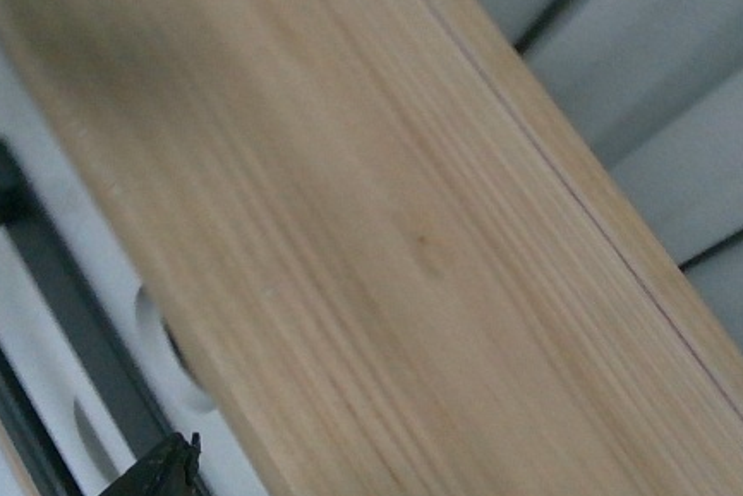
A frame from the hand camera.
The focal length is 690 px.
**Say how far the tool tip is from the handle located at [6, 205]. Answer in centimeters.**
Approximately 17.3 cm

